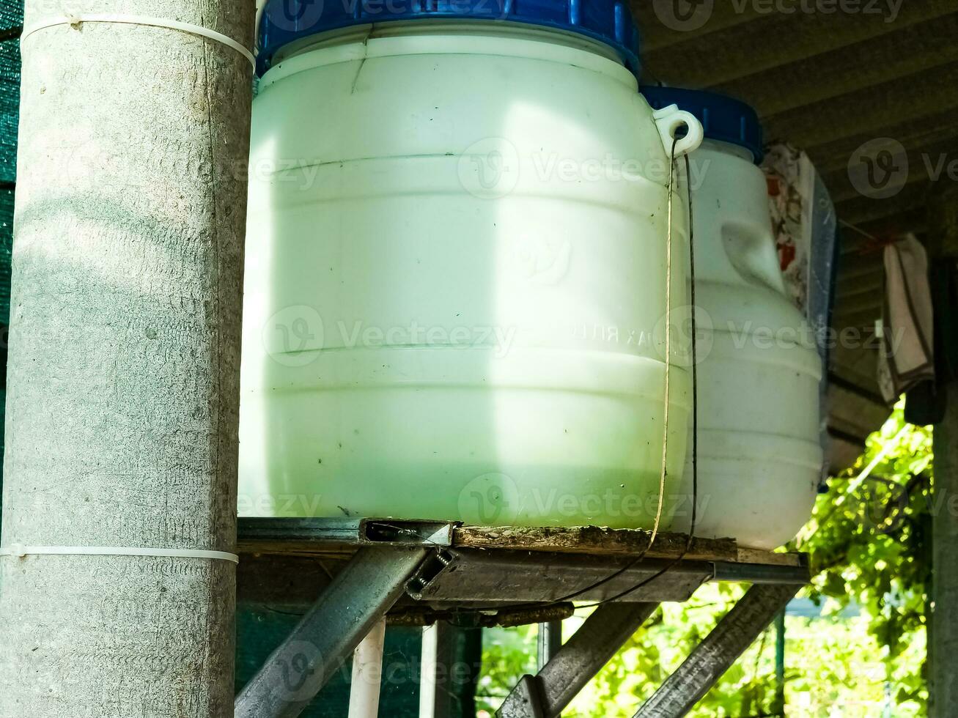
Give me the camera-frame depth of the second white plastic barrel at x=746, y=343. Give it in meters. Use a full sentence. Measured from the camera, the second white plastic barrel at x=746, y=343 is 1.981 meters away.
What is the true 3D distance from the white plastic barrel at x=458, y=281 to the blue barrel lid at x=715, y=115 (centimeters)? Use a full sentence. The Euclidean distance from the white plastic barrel at x=458, y=281 to the blue barrel lid at x=715, y=115 measures 58.7 centimeters.
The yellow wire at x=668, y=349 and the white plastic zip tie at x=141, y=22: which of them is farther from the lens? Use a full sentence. As for the yellow wire at x=668, y=349 and the white plastic zip tie at x=141, y=22, the farther away is the yellow wire.
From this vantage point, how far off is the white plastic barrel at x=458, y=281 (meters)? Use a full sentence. The camera is separated from the white plastic barrel at x=458, y=281 by 1.590 meters.
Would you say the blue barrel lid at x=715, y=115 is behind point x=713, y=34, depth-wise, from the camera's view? no
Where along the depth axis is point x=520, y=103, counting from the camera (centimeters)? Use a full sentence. From where the picture was taken, point x=520, y=103 is about 163.6 centimeters away.
